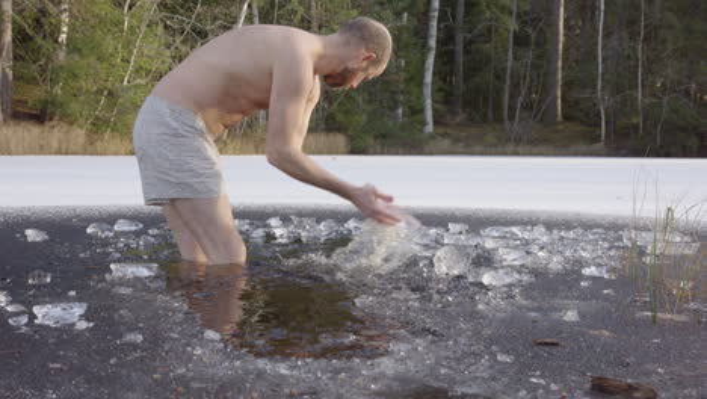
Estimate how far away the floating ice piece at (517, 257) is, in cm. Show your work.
Opposite edges: (497, 256), (533, 257)
Real size ≈ 17.5 cm
Size in pixels = √((533 - 497)² + (257 - 256)²) = 36 px
Focal length ≈ 790 px
Distance from the camera = focal length × real size / size in pixels = 790 × 17.5 / 36 = 384.0 cm
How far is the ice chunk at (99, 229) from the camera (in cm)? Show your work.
Opposite edges: (85, 229), (113, 232)
Real size ≈ 15.9 cm
Size in pixels = √((113 - 85)² + (232 - 229)²) = 28 px
Distance from the camera = focal length × real size / size in pixels = 790 × 15.9 / 28 = 448.6 cm
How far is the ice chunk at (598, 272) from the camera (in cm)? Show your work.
Opposite edges: (581, 269), (614, 273)
Real size ≈ 14.4 cm
Size in pixels = √((614 - 581)² + (273 - 269)²) = 33 px
Distance from the camera = focal length × real size / size in pixels = 790 × 14.4 / 33 = 344.7 cm
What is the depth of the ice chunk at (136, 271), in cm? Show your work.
Opposite edges: (110, 270), (157, 270)
Real size ≈ 19.5 cm
Size in pixels = 157 - 110 = 47 px
Distance from the camera = focal length × real size / size in pixels = 790 × 19.5 / 47 = 327.8 cm
